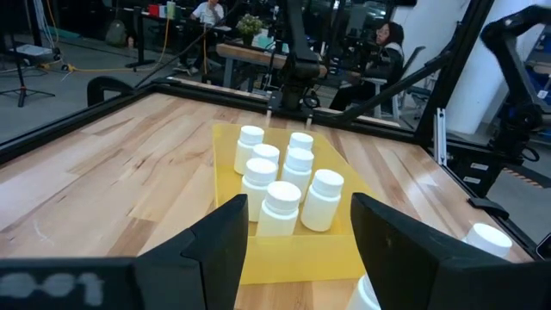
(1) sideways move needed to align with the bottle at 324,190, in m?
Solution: 0.04 metres right
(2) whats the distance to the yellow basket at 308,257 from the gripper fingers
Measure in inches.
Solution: Approx. 6 inches
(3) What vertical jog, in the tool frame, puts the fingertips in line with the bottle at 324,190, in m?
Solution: 0.09 metres down
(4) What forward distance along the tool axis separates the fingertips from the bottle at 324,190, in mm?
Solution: Approx. 196 millimetres
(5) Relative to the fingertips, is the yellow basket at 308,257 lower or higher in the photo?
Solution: Lower
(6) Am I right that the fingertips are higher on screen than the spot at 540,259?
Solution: Yes
